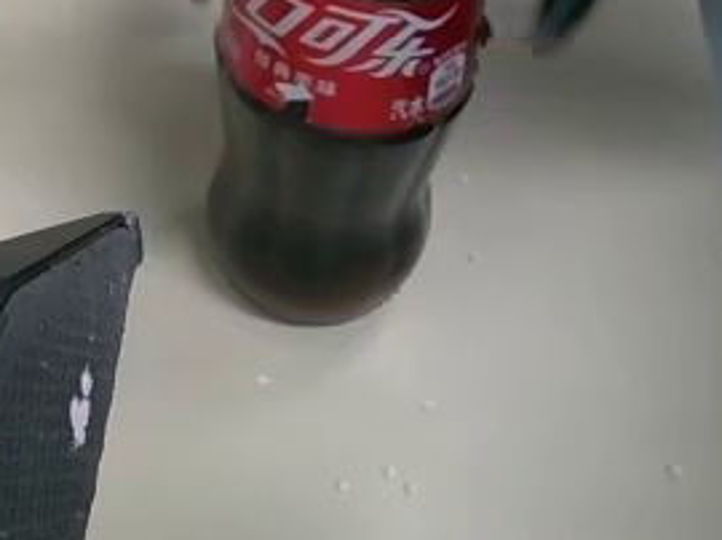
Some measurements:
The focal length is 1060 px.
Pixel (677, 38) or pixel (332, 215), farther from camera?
pixel (677, 38)
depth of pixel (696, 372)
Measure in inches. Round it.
11
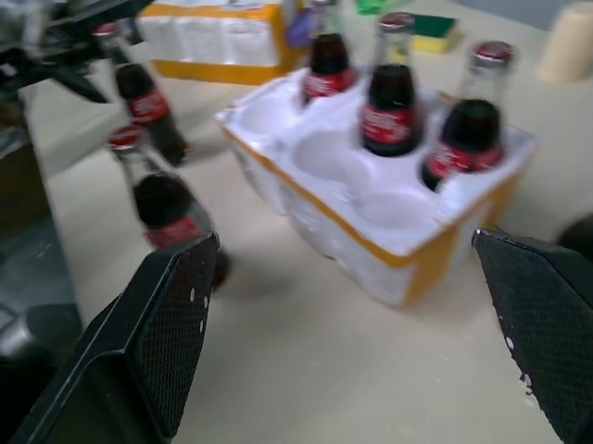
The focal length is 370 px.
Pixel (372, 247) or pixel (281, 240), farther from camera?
pixel (281, 240)
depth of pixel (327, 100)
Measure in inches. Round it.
15
